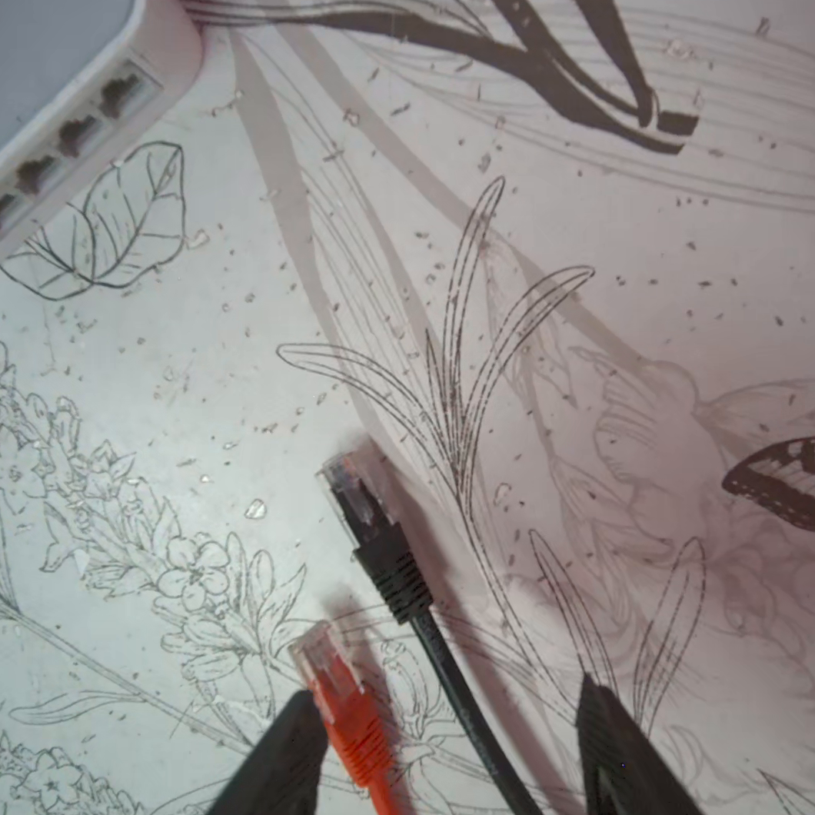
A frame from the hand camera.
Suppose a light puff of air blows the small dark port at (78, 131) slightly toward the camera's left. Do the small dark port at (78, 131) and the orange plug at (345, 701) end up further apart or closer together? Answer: further apart
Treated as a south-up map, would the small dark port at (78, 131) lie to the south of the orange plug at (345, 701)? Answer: yes
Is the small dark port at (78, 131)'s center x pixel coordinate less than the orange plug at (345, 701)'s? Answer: yes
